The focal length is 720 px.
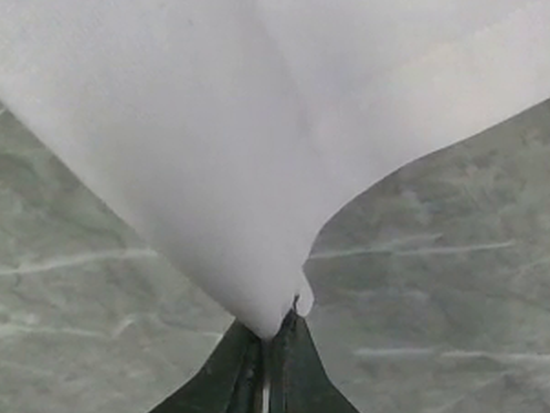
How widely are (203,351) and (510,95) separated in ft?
0.361

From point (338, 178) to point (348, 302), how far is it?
0.149ft

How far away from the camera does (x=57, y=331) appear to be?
0.194 m

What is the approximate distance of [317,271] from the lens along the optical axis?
0.191 meters

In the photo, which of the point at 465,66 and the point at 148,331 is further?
the point at 148,331

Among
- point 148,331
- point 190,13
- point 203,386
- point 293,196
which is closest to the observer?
point 203,386

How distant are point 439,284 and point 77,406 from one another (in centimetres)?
11.5

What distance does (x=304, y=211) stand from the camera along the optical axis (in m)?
0.172

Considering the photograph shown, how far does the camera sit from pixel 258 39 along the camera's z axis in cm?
14.4

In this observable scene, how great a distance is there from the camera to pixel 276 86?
5.98 inches

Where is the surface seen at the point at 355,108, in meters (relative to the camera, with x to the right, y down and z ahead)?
(0.018, -0.021, 0.158)

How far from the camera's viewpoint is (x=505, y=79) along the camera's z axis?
0.517 ft

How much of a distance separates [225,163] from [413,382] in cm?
11.7

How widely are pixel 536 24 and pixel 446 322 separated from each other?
96 millimetres

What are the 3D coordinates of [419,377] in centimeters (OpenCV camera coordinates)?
(4.7, 5.6, 23.0)

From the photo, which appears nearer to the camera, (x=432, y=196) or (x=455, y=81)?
(x=455, y=81)

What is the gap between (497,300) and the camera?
0.686 ft

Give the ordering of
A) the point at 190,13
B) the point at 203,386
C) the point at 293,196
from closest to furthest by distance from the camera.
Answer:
1. the point at 203,386
2. the point at 190,13
3. the point at 293,196

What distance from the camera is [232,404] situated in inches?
3.71

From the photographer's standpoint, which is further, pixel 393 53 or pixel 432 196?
pixel 432 196

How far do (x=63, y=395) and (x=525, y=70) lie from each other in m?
0.157

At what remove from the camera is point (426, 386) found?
23.4 cm

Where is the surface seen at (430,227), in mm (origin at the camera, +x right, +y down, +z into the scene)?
(40, 6, 185)
